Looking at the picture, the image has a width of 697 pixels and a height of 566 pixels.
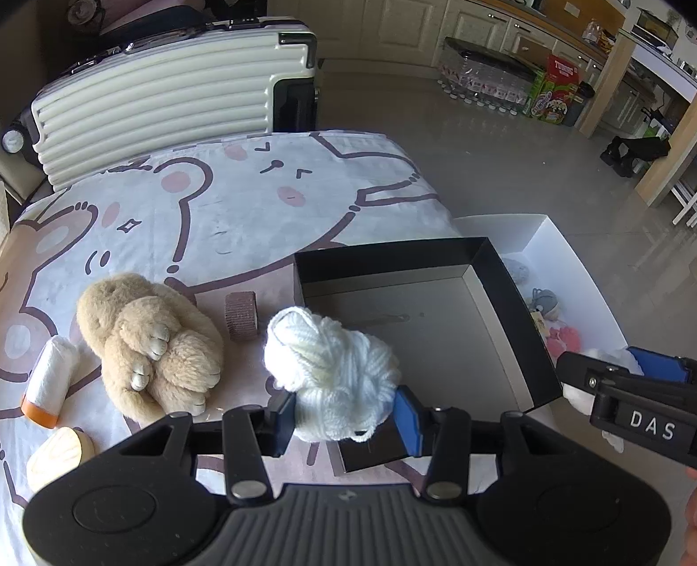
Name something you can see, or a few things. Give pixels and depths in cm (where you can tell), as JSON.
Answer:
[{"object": "cream suitcase", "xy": [161, 109]}, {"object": "brown tape roll", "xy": [241, 315]}, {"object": "cartoon-print cloth", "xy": [215, 215]}, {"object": "empty black box", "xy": [418, 264]}, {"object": "white yarn ball", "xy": [334, 370], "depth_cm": 12.8}, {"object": "tan plush bunny", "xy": [148, 339]}]

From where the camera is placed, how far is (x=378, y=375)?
0.432 feet

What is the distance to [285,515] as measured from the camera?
4.6cm

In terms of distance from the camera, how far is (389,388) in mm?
130

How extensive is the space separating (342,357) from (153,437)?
0.08 m

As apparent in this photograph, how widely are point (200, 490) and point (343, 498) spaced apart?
0.03 m

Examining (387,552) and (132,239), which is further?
(132,239)

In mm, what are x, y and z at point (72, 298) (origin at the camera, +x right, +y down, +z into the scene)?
(-378, 14, 329)

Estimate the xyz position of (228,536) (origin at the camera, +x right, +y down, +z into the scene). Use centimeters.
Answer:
(-2.0, 4.2, 3.9)

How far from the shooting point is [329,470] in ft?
0.79

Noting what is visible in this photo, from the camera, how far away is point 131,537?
0.108 ft

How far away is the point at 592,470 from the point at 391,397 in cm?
8.9

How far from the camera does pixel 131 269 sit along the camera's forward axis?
0.36 meters

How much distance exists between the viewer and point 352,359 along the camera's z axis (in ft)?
0.43

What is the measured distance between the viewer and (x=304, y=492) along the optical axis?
0.176 ft

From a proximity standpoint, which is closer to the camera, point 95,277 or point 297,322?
point 297,322

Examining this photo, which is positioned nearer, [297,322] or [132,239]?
[297,322]

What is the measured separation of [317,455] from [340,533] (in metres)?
0.23
